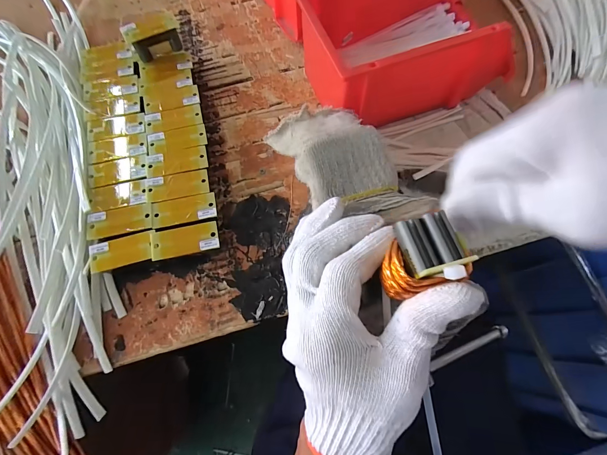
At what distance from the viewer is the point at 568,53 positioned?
17.42 inches

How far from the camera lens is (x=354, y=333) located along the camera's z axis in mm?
171

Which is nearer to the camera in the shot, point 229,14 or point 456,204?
point 456,204

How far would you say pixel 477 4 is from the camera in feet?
1.68

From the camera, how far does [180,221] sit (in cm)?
33.2

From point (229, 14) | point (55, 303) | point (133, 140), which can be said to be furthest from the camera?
point (229, 14)

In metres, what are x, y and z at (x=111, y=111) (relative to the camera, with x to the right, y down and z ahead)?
(-0.248, -0.150, 0.388)

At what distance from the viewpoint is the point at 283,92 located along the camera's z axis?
0.44 metres

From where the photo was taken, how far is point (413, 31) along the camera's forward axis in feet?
1.40

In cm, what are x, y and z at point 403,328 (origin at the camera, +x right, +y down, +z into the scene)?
(5.7, 5.7, 17.0)

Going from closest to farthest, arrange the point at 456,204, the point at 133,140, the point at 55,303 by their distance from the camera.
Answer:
the point at 456,204, the point at 55,303, the point at 133,140

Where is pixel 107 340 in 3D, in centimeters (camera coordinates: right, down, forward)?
(-21.0, 12.1, 32.3)

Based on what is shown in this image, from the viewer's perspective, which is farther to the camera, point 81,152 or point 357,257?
point 81,152

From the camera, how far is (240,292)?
0.34m

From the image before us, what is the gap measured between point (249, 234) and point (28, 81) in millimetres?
388

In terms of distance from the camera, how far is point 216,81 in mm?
451

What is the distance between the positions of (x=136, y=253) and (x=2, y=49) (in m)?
0.42

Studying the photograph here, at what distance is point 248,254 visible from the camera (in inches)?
13.86

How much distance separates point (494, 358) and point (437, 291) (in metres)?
0.43

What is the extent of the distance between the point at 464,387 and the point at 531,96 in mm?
457

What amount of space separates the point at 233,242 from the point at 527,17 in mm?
580

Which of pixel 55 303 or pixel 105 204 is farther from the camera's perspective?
pixel 105 204

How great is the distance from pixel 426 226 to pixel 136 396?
80.2cm
